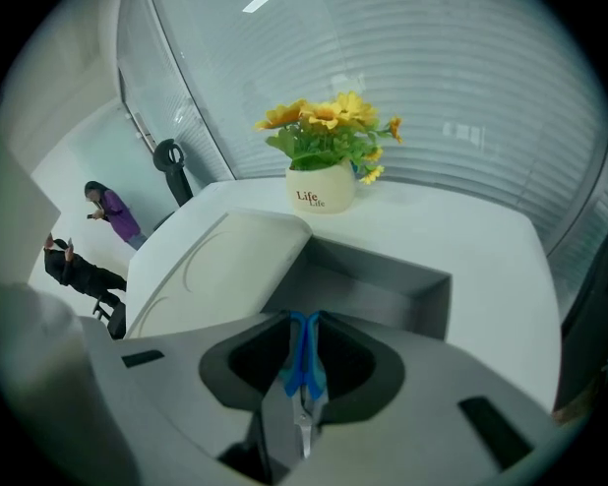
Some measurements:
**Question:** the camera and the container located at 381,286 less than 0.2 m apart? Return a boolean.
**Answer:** true

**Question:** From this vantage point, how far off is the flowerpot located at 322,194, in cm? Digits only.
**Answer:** 22.0

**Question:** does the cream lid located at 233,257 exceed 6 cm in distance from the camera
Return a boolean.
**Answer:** true

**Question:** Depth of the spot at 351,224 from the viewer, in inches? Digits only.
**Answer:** 8.6

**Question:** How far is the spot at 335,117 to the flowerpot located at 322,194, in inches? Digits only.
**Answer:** 4.3

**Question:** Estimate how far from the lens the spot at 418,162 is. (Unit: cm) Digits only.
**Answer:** 22.9

